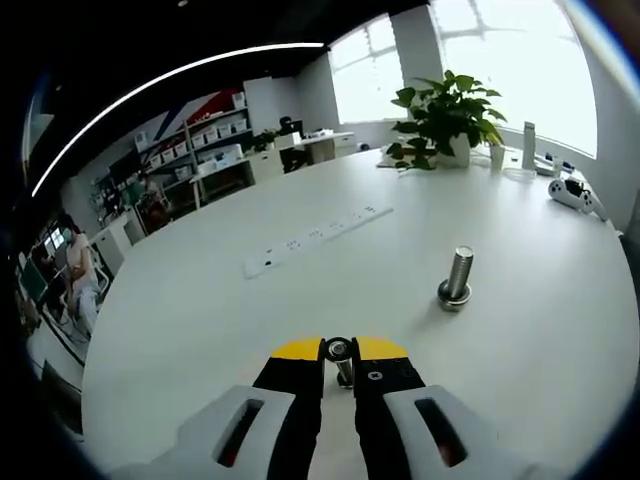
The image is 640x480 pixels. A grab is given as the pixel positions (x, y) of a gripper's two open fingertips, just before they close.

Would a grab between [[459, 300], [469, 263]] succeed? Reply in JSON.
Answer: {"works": true}

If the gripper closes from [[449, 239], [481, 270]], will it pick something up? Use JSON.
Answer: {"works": false, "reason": "misses"}

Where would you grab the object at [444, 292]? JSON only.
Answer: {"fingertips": [[438, 274], [477, 284]]}

